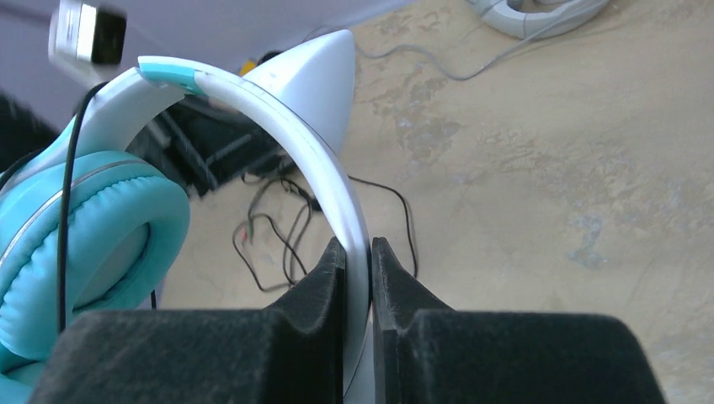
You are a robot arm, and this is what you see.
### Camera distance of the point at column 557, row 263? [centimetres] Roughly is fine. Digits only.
40

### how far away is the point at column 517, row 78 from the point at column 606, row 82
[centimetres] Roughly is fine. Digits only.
10

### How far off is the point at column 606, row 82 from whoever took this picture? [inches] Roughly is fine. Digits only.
17

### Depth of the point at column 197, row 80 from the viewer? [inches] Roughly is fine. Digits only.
5

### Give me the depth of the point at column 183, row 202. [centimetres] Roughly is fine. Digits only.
17

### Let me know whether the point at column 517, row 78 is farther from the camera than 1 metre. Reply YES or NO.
NO.

